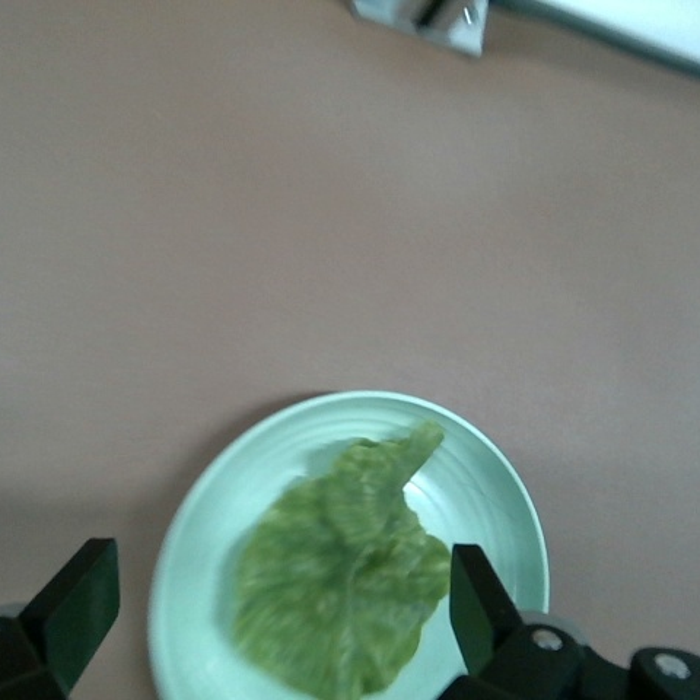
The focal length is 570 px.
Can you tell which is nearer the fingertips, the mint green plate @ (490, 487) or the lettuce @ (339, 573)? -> The lettuce.
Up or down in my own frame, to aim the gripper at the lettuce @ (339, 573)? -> Down.
